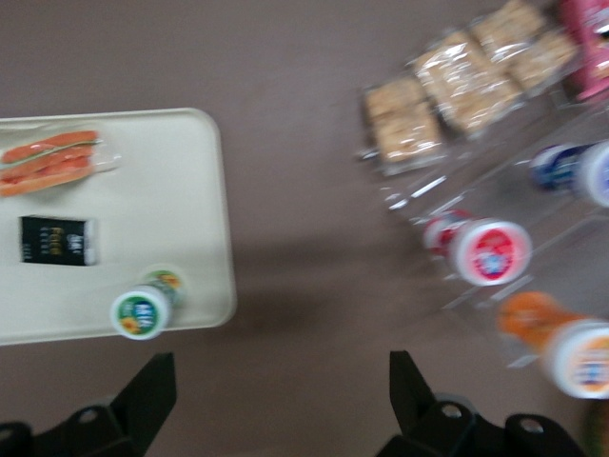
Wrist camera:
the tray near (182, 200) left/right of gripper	Left
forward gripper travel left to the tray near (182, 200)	29.4 centimeters
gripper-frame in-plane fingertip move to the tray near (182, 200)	14.4 centimeters left, then 5.1 centimeters up
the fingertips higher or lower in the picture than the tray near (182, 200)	Lower
